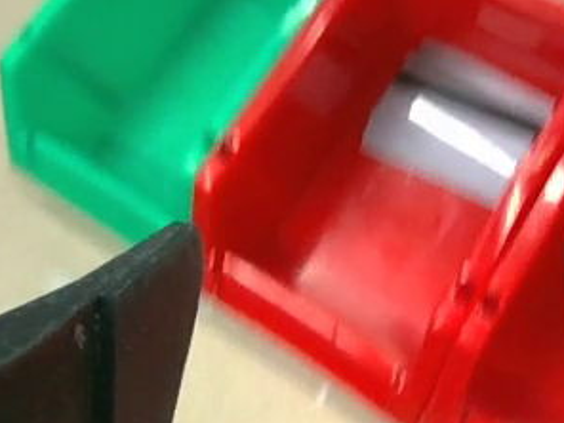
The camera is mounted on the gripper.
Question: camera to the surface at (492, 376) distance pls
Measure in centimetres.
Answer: Maybe 30.9 centimetres.

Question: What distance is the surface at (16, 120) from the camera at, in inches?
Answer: 14.7 inches from the camera.

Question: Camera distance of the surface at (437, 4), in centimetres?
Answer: Approximately 32.6 centimetres.

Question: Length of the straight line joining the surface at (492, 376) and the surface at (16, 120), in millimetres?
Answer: Around 249 millimetres.

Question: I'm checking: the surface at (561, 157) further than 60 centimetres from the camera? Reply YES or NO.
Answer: NO

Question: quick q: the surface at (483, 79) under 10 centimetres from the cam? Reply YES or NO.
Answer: NO

